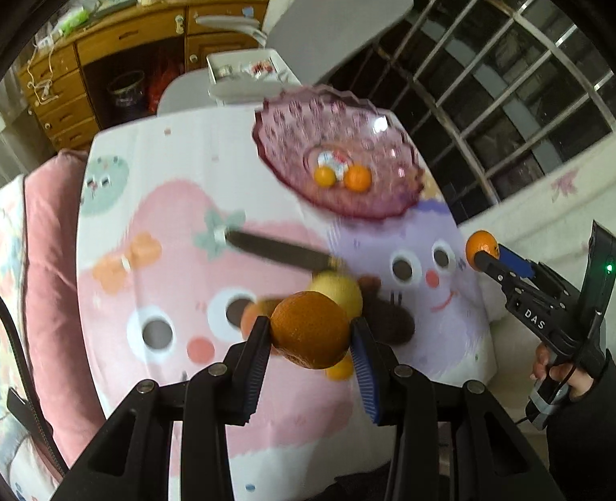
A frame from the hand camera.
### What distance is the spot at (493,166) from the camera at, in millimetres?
That's 442 millimetres.

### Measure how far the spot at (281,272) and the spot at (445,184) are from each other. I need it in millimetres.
Roughly 534 millimetres.

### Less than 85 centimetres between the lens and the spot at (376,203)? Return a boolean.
True

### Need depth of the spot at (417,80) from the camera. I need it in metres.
0.546 metres from the camera.

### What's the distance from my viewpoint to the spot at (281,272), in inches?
Its depth is about 12.5 inches.

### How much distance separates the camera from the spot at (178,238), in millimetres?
Roughly 294 millimetres from the viewpoint.

